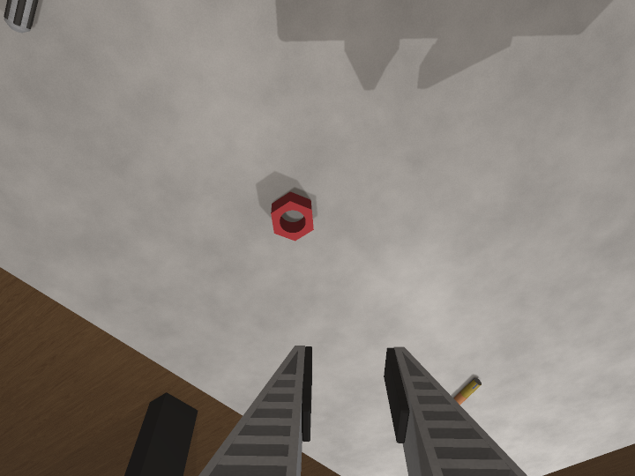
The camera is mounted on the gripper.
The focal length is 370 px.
Depth estimate for point (442,25), please.
roughly 0.240 metres
Depth estimate for the battery at (467,390), please.
roughly 0.447 metres
Depth estimate for the nut at (288,226), please.
roughly 0.307 metres
Depth estimate for point (320,217), please.
roughly 0.314 metres
Depth estimate for point (544,307), please.
roughly 0.388 metres
Depth estimate for point (549,193), please.
roughly 0.313 metres
Estimate depth: point (212,410).
roughly 1.678 metres
Work out which of point (86,57) and point (515,140) is closer to the camera.
point (86,57)
